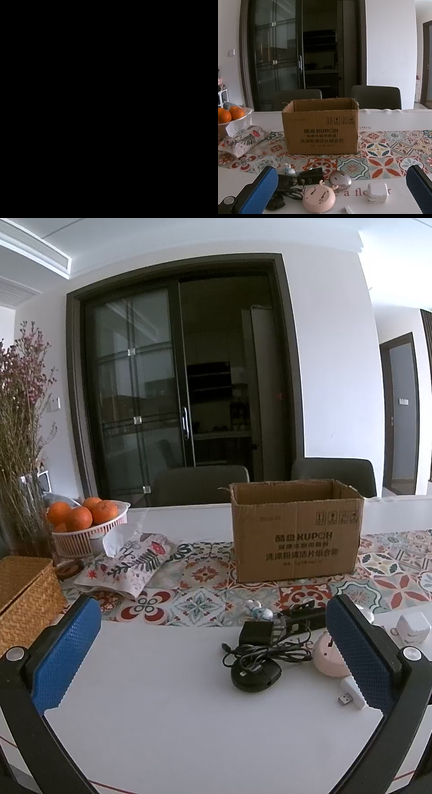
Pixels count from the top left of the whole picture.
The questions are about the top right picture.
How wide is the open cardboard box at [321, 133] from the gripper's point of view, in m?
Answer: About 0.228 m.
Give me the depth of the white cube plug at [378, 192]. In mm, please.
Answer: About 308 mm.
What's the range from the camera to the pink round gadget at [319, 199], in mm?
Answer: About 292 mm.
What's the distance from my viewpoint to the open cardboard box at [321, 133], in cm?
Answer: About 45.9 cm.
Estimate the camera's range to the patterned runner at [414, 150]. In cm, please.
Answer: About 50.3 cm.
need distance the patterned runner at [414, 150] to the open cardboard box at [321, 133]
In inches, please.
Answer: About 13.0 in.
